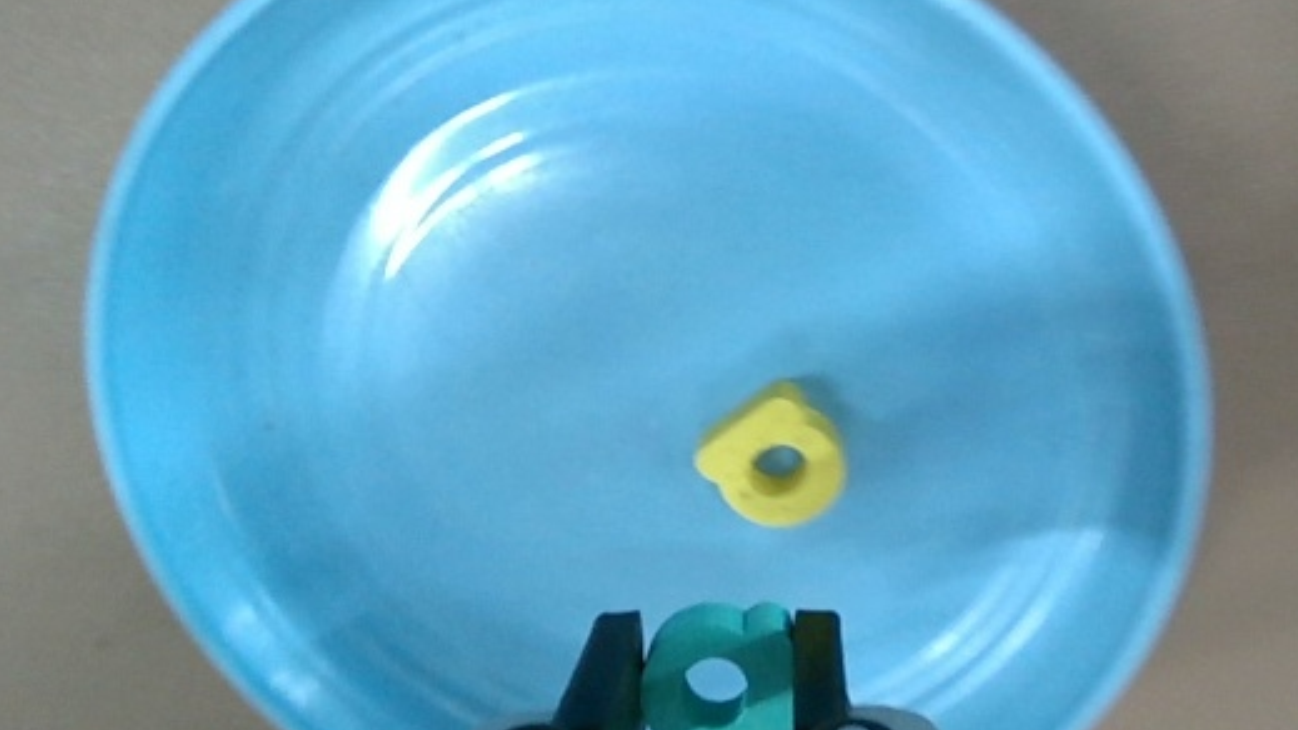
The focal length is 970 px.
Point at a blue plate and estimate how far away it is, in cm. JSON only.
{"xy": [271, 316], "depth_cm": 18.2}
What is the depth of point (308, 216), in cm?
17.7
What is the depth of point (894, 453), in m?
0.188
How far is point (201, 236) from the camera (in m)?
0.172
